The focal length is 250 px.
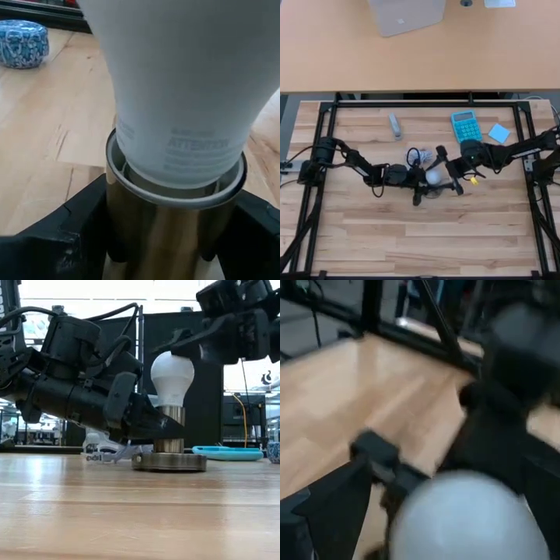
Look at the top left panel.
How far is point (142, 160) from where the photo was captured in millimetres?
65

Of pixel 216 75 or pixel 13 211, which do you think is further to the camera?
pixel 13 211

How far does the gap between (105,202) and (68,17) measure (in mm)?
418

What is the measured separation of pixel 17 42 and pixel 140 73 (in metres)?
0.254

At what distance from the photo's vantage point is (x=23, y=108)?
0.709 ft

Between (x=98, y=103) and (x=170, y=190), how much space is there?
183 millimetres

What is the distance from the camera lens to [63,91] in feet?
0.814

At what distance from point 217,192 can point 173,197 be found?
0.043 ft

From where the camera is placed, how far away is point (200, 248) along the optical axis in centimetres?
7.6

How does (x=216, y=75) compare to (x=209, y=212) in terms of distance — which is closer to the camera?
(x=216, y=75)

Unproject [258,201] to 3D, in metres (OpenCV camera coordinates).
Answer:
(0.036, 0.019, 0.076)

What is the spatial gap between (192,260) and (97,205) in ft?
0.114

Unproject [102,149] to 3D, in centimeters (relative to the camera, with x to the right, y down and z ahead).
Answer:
(-2.8, 0.7, 18.6)

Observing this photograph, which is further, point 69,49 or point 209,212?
point 69,49

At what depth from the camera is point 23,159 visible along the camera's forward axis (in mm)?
167

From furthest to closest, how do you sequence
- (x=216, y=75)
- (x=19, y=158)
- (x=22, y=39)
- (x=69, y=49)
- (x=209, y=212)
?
(x=69, y=49), (x=22, y=39), (x=19, y=158), (x=209, y=212), (x=216, y=75)

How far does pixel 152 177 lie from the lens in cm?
6.7

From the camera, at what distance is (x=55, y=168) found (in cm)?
16.5

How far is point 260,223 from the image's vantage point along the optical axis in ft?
0.212

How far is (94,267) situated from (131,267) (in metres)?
0.020

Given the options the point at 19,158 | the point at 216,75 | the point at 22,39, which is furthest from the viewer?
the point at 22,39

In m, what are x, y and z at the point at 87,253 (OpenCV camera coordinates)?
(-0.013, 0.028, 0.061)

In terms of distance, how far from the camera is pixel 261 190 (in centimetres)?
17.4
